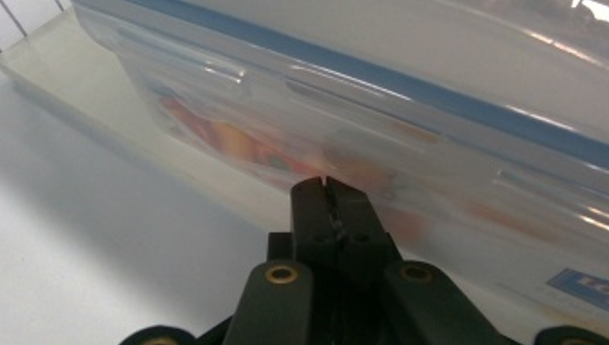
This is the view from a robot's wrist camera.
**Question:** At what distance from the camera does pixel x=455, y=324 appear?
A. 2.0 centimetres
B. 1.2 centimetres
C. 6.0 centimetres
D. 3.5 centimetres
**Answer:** C

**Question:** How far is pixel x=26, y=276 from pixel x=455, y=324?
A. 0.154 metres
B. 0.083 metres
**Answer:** A

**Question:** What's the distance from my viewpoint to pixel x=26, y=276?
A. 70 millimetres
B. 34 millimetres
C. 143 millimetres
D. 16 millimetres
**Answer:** C

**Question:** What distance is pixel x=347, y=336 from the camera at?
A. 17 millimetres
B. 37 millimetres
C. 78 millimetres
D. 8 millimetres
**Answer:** C

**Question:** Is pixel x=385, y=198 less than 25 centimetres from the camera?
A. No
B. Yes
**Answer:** B

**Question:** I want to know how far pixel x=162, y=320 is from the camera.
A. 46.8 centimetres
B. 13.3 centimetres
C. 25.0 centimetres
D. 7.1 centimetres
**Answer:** B

